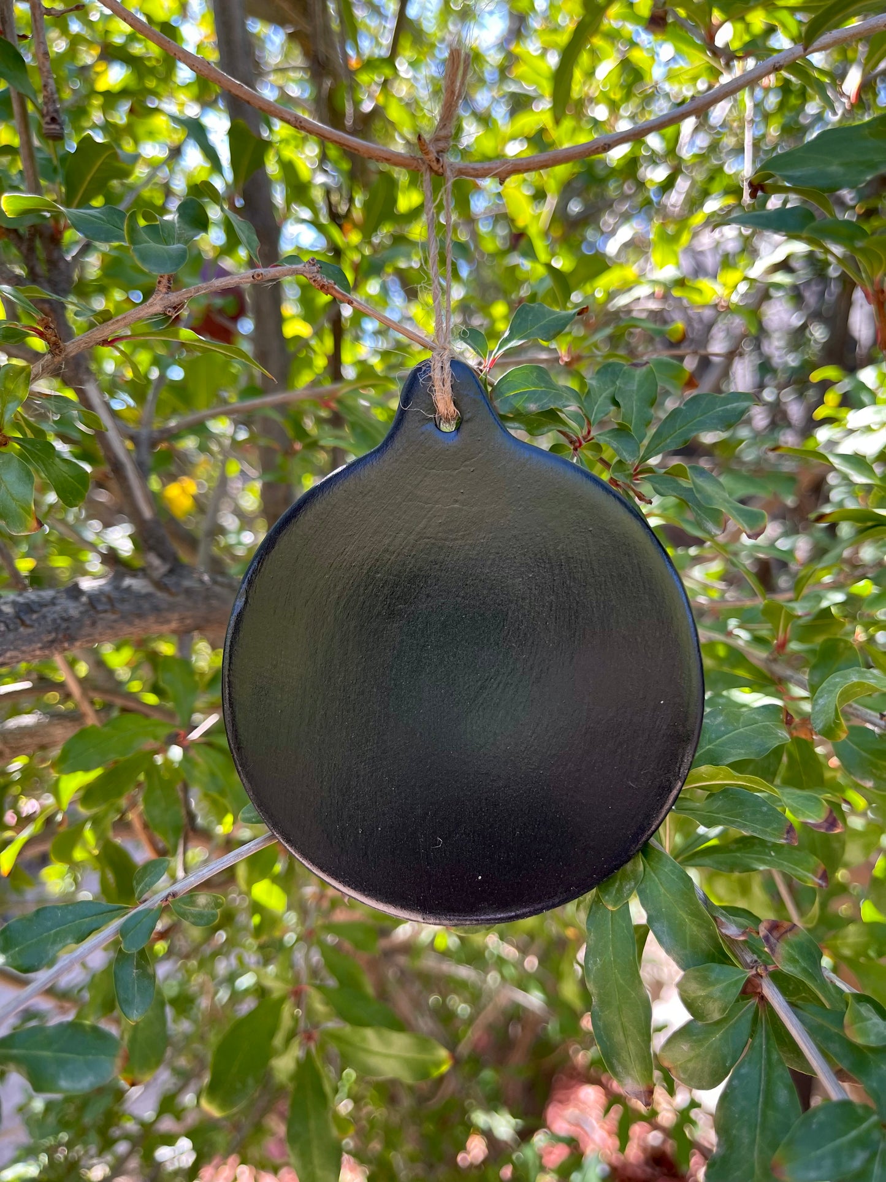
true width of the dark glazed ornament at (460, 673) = 3.8 inches
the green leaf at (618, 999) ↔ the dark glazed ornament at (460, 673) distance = 3.3 inches
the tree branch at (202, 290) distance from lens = 7.4 inches
